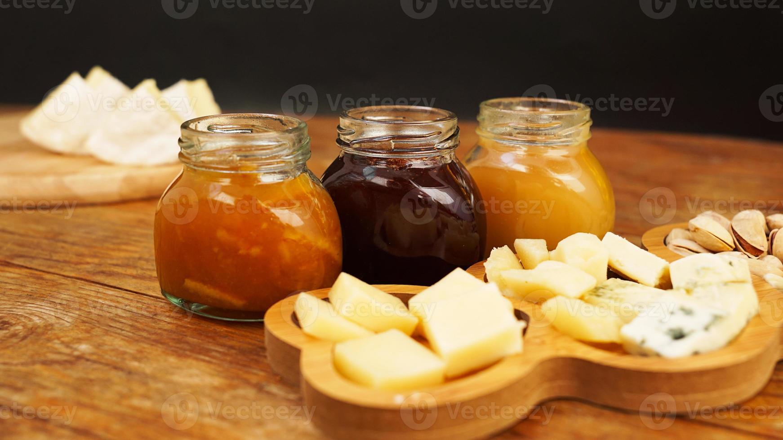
- width across the dark red jam jar @ (404,196): 0.065 m
- the orange jam jar @ (244,219) width, estimated: 0.061 m
- depth at the pistachio shell @ (750,233): 0.440 m
